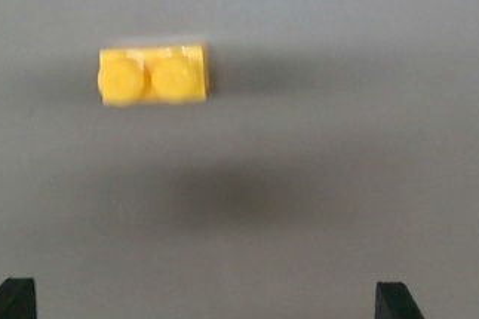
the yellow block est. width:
3.2 centimetres
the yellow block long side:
6.3 centimetres
